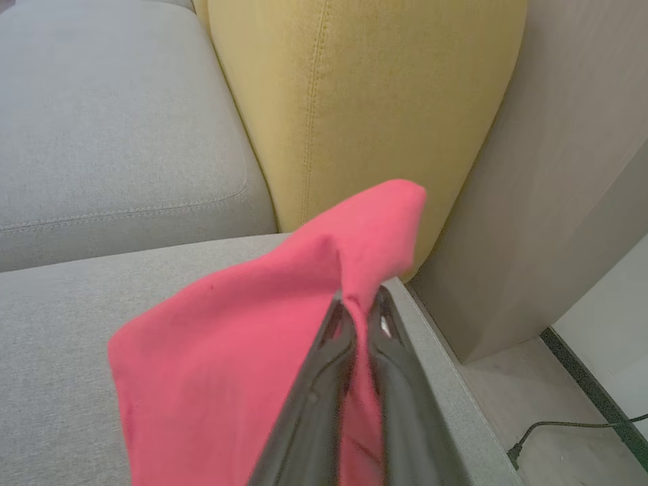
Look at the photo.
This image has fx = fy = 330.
**the depth at the yellow cushion at x=364, y=100? No need to be exact.**
38 cm

**So how far away from us is point x=605, y=333 in this picture? No need to be exact.**
60 cm

**Determine whether point x=187, y=39 or point x=160, y=167 is closer to the camera.**
point x=160, y=167

**How far away does point x=177, y=276 sit from the point where this was shot? No need to be exact.**
35 cm

**between point x=435, y=302 and point x=594, y=140 which is further from camera**
point x=435, y=302

**Estimate the camera's range to point x=640, y=199. No need to be exact.**
41 cm

